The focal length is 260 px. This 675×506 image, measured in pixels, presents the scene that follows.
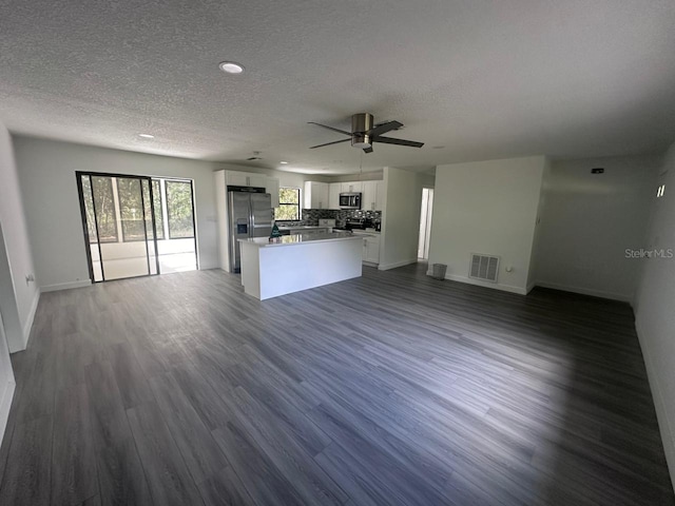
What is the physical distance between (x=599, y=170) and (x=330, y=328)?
18.1ft

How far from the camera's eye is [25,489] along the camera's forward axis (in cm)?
140

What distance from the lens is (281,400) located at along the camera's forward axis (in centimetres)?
211

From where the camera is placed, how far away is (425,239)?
8.13 m

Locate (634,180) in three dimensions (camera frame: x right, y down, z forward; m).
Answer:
(5.01, -1.22, 4.44)

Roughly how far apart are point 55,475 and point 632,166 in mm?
7701

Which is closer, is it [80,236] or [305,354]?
[305,354]

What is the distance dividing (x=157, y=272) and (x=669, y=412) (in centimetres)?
740

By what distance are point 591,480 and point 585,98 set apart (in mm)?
2804

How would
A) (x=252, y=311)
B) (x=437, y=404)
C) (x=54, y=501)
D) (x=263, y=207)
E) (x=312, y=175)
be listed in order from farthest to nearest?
(x=312, y=175)
(x=263, y=207)
(x=252, y=311)
(x=437, y=404)
(x=54, y=501)

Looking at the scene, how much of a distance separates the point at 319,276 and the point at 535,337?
11.3 ft

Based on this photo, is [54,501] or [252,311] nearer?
[54,501]

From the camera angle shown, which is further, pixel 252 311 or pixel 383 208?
pixel 383 208

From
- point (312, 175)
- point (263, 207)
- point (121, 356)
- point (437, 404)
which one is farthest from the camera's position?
point (312, 175)

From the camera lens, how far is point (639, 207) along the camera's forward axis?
14.5 ft

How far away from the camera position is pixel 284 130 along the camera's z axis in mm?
3439

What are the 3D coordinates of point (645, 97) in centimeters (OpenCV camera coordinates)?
(257, -129, 219)

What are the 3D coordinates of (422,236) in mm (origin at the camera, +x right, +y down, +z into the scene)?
(2632, -507, 8156)

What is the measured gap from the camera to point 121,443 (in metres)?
1.69

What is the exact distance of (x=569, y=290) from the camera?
5.22m

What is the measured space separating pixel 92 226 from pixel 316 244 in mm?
4283

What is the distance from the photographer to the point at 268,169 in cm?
712

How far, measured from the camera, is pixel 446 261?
5977mm
